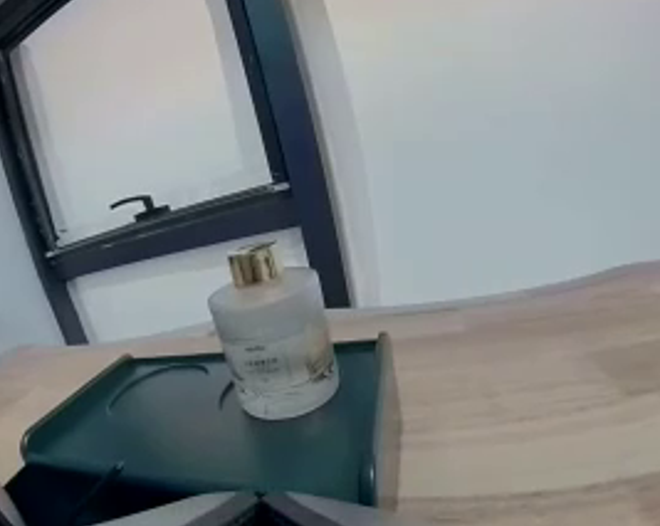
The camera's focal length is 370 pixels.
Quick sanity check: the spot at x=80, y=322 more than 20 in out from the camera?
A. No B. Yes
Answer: B. Yes
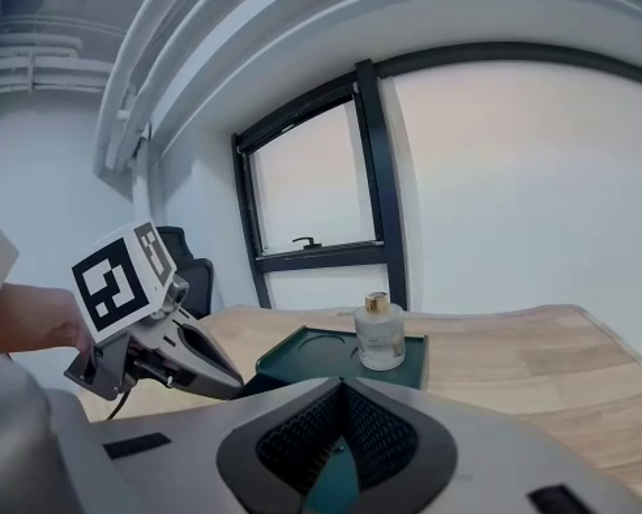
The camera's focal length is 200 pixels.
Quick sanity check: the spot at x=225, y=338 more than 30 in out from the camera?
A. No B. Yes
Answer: A. No
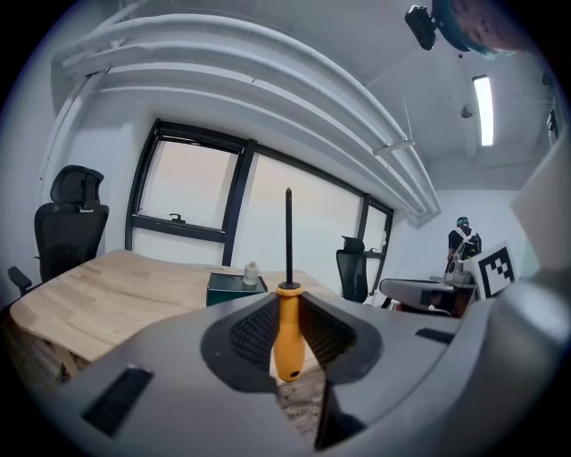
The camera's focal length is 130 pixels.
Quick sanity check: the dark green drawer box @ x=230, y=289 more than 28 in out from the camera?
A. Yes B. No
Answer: B. No
